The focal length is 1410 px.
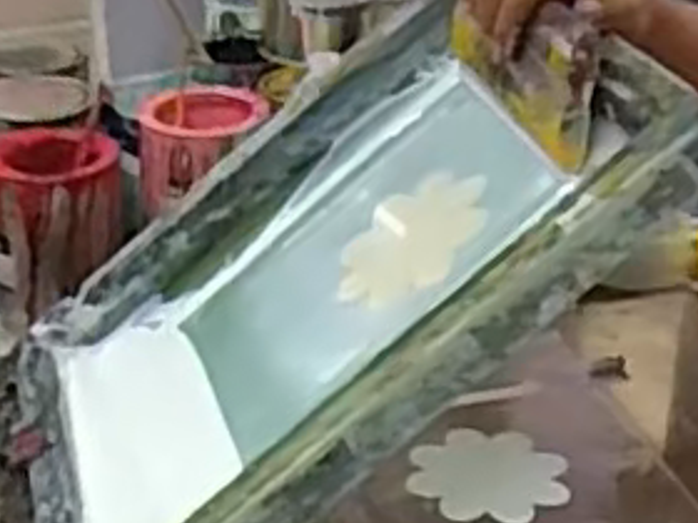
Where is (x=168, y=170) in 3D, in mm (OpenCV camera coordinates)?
(-152, -76, 1195)

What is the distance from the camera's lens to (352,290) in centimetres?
91.8

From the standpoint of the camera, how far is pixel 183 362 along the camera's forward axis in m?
0.980

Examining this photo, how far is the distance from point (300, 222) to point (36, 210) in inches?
9.94

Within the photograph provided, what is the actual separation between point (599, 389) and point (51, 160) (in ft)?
1.616

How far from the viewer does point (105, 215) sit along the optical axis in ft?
3.784

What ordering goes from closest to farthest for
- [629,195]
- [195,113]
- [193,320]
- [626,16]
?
[629,195]
[626,16]
[193,320]
[195,113]

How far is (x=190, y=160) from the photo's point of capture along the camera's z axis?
1193 mm

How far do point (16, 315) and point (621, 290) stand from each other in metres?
0.534

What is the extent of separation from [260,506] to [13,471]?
25.2cm

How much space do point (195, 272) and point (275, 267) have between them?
3.35 inches

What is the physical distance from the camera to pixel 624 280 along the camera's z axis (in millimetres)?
1280

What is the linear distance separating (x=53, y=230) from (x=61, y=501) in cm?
31.4

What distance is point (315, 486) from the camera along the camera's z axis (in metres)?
0.758

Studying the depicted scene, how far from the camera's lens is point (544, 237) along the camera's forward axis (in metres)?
0.748

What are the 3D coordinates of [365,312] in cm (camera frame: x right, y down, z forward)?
(1.0, 3.2, 89.8)

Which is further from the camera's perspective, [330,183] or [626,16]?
[330,183]

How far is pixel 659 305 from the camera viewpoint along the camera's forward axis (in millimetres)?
1272

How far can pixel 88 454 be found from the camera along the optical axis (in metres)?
0.917

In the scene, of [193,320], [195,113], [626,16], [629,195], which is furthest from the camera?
[195,113]

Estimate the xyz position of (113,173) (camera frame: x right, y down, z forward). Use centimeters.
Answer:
(-19.1, -7.2, 115.4)

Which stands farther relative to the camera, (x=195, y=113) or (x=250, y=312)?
(x=195, y=113)

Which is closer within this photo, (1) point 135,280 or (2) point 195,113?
(1) point 135,280
